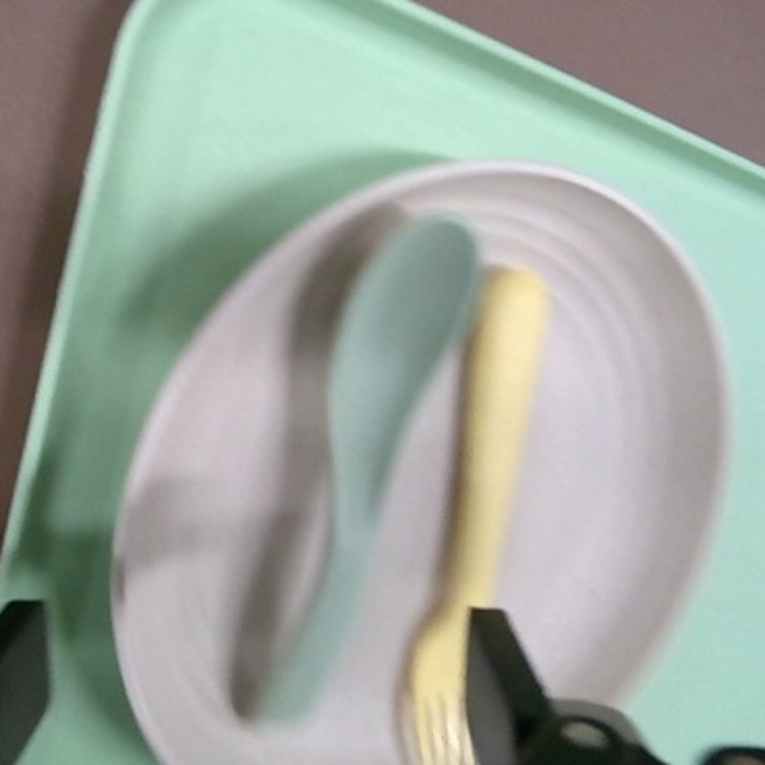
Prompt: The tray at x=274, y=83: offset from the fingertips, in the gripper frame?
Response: 0.3 centimeters to the right, 12.4 centimeters up and 3.6 centimeters forward

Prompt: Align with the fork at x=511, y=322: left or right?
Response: Right

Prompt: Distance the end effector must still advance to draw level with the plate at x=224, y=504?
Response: Roughly 3.6 centimeters

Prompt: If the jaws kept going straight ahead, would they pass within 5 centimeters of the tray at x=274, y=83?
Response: No

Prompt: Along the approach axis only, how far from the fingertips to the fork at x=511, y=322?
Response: Roughly 6.4 centimeters

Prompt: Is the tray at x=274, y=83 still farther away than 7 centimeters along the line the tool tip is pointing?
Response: No

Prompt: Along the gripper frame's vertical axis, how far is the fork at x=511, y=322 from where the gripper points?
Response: 6.7 centimeters up

